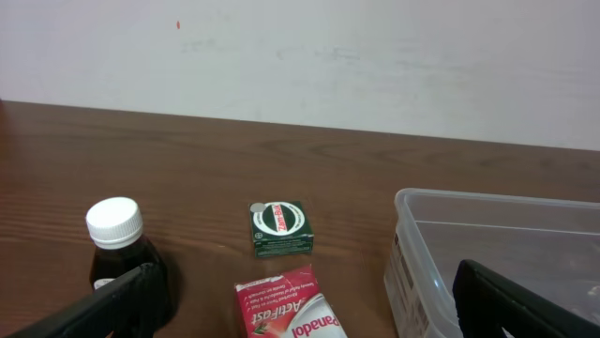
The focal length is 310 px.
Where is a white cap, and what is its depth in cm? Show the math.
Location: (113, 217)
Endpoints: (107, 199), (122, 247)
Size in the image = sqrt((122 - 107)**2 + (247 - 199)**2) = 50 px
Physical size ~ 3.4 cm
Distance from the camera = focal length * physical size / size in the image = 310 * 3.4 / 50 = 21.1 cm
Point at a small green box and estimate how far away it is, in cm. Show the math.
Location: (282, 231)
Endpoints: (251, 230), (310, 225)
Size in the image = sqrt((310 - 251)**2 + (230 - 225)**2) = 59 px
Physical size ~ 6.4 cm
Distance from the camera = focal length * physical size / size in the image = 310 * 6.4 / 59 = 33.6 cm
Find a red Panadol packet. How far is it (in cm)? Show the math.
Location: (286, 309)
Endpoints: (244, 322), (327, 301)
Size in the image = sqrt((327 - 244)**2 + (322 - 301)**2) = 86 px
Physical size ~ 6.5 cm
Distance from the camera = focal length * physical size / size in the image = 310 * 6.5 / 86 = 23.4 cm
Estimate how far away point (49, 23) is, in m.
0.518
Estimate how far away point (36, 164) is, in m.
0.424
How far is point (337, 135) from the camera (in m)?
0.596
